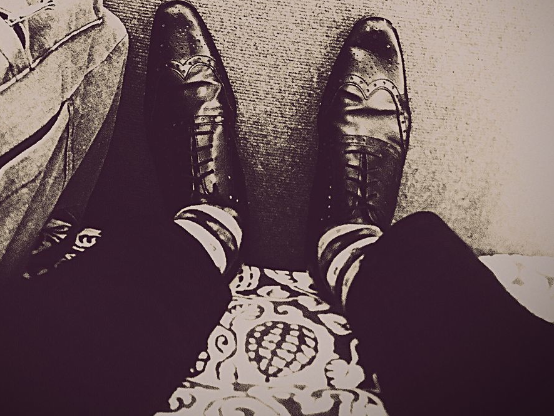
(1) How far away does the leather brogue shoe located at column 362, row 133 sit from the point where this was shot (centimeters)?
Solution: roughly 57.3 centimeters
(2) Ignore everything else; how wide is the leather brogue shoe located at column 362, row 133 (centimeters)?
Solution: roughly 9.7 centimeters
